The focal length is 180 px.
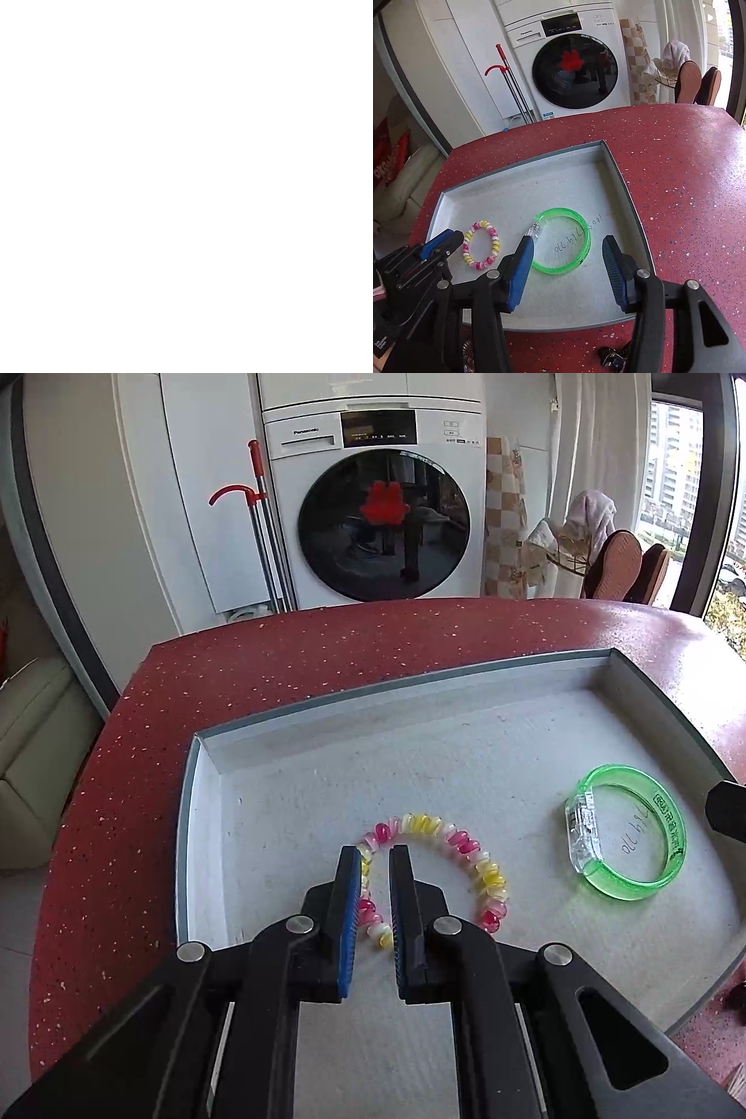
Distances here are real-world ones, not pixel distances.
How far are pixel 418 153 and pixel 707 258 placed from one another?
1.280 m

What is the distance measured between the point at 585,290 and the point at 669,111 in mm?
360

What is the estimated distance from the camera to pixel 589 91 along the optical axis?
953 millimetres

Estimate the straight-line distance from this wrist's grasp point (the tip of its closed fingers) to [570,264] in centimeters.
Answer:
5.0

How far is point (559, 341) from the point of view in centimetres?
12.2

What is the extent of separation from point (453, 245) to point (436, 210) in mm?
122

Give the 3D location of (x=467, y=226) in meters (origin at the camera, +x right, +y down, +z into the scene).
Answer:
(-0.146, 0.061, 0.245)

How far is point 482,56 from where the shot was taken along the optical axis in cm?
77.2

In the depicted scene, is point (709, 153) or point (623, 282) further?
point (709, 153)

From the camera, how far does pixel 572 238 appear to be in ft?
0.611

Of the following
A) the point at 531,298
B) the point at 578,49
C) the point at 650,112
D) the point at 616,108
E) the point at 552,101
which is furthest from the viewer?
the point at 552,101

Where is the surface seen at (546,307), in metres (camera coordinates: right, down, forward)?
(-0.014, 0.120, 0.146)

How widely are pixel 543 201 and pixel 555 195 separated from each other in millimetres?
19

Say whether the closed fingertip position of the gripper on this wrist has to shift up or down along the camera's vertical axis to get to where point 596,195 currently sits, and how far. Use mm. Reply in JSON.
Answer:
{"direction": "up", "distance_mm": 32}

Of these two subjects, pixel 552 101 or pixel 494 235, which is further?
pixel 552 101

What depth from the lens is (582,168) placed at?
250mm

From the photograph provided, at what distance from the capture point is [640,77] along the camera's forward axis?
879 mm

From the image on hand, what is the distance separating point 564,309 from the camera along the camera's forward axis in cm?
14.0

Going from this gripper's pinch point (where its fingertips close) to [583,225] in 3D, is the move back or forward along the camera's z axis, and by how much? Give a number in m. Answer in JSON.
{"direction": "forward", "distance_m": 0.060}

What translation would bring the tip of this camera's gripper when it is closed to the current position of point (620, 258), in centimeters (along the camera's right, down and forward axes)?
(2.6, -0.5, -4.1)

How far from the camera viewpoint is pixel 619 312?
4.91 inches

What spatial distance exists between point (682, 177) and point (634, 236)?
117mm

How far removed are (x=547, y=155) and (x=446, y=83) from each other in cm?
80.3

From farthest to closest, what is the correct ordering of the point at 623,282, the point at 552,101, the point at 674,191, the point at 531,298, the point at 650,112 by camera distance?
1. the point at 552,101
2. the point at 650,112
3. the point at 674,191
4. the point at 531,298
5. the point at 623,282

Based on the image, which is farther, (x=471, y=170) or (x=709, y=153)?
(x=471, y=170)

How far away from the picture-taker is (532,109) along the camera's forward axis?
1.069 metres

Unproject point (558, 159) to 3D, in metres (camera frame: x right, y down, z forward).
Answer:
(-0.002, -0.038, 0.247)
